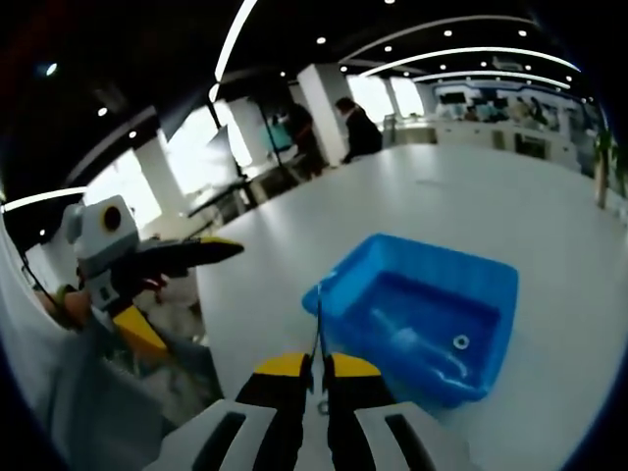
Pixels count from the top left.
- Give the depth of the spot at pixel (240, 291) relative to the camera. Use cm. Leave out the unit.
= 32.3
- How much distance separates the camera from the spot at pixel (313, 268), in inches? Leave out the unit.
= 12.3
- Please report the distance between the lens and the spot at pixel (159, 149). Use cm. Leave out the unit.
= 268.0
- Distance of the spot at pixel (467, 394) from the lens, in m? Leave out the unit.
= 0.076
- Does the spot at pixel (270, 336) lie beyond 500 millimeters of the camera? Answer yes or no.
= no
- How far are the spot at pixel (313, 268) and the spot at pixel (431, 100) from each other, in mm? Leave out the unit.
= 6220
